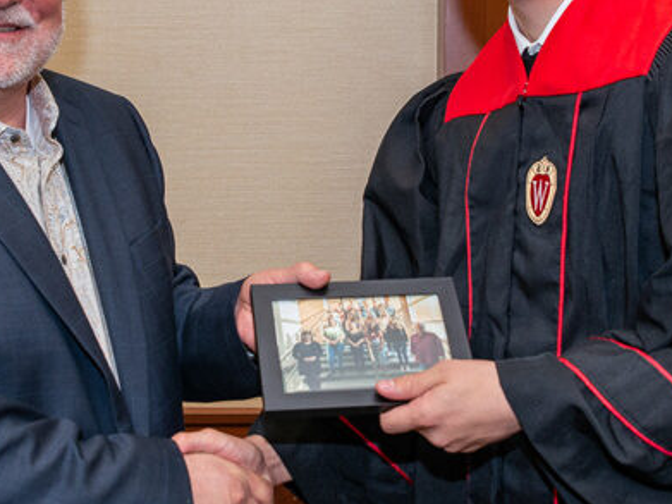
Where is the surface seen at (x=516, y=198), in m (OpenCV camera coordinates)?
(0.28, -0.08, 1.74)

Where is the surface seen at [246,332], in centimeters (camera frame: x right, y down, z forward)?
(-16, 15, 202)

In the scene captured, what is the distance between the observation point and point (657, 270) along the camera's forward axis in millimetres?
1589

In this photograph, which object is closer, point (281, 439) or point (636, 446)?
point (636, 446)

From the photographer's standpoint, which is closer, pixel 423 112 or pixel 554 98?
pixel 554 98

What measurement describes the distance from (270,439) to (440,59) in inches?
43.4

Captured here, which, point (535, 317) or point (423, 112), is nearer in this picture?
point (535, 317)

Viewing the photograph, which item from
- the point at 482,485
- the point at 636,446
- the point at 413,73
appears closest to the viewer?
the point at 636,446

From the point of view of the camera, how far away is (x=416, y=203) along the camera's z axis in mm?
1975

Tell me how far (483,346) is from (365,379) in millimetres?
228

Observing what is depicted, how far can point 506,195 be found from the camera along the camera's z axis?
5.80 ft

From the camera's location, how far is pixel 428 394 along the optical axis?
5.27 ft

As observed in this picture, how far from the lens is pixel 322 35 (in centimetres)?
275

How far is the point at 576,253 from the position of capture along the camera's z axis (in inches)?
65.6

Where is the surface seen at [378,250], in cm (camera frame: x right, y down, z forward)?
(8, 0, 208)

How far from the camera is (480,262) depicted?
1.79m

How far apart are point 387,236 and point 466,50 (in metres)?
0.76

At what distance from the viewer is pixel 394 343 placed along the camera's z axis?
1.68m

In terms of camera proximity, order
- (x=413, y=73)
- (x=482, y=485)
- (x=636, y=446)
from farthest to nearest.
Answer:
(x=413, y=73) > (x=482, y=485) > (x=636, y=446)

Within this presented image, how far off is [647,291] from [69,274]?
0.88 metres

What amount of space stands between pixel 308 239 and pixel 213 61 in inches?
19.8

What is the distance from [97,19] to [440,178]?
118cm

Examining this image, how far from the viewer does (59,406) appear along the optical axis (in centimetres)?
164
